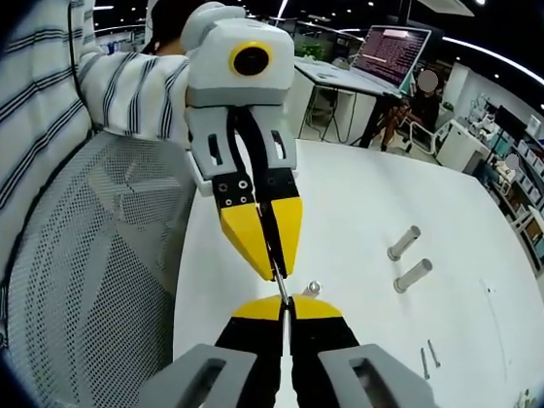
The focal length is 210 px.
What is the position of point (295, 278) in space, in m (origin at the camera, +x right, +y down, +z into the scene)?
(0.030, 0.093, 0.245)

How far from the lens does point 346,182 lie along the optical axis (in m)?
0.402

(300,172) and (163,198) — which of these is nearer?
(163,198)

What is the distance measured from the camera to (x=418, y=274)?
0.206 metres

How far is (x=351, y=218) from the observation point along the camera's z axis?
0.332m

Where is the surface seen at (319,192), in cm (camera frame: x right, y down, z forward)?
(8.5, -2.0, 36.5)

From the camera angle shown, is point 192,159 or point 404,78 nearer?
point 192,159

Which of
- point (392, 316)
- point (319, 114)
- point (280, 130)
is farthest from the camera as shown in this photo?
point (319, 114)

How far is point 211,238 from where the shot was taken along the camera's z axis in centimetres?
27.1

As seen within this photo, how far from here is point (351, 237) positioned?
30.1cm

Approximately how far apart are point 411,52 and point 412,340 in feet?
2.153

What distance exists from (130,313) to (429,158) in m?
3.509

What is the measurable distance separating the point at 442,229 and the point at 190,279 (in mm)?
495

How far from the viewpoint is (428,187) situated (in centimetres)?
45.4

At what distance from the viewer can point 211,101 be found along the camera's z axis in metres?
0.130

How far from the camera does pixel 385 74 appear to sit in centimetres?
46.3

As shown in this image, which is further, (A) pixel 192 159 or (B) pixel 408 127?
(B) pixel 408 127

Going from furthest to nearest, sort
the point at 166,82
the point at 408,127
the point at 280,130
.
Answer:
the point at 408,127
the point at 166,82
the point at 280,130

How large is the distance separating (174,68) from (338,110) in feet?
6.910

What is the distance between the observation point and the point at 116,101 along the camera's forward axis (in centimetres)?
17.1

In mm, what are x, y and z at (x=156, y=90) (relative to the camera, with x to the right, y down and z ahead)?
(-126, -123, 174)

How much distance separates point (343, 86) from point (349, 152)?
0.170 m
